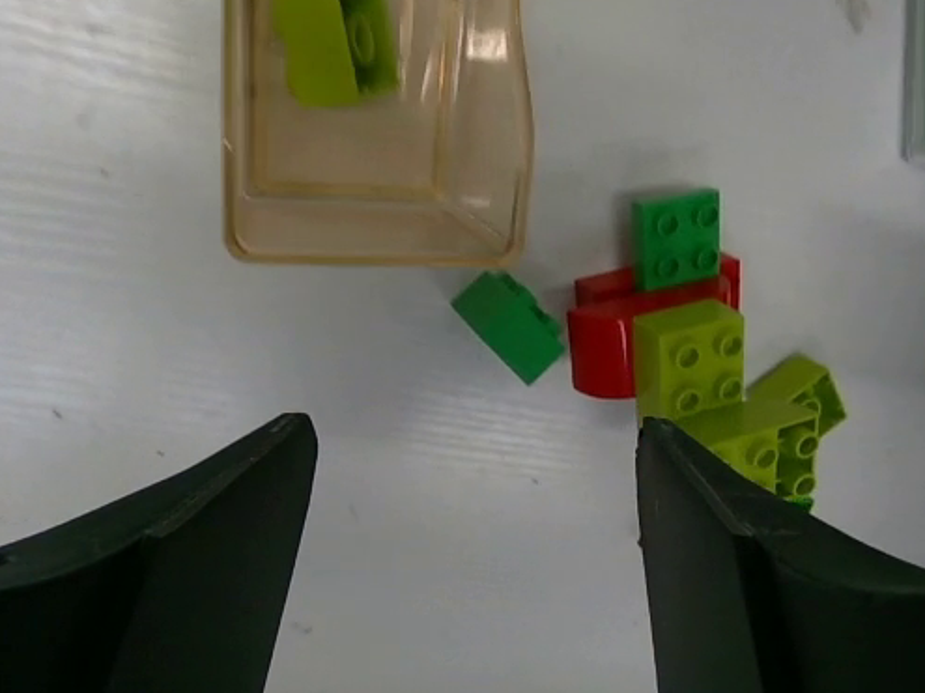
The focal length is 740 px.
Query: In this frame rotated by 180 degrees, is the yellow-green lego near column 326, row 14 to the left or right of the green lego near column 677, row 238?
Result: Right.
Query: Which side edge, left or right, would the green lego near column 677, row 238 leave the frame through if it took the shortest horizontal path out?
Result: Right.
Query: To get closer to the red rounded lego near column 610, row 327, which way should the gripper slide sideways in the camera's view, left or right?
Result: Right.
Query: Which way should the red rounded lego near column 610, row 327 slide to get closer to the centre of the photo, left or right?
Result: Left.
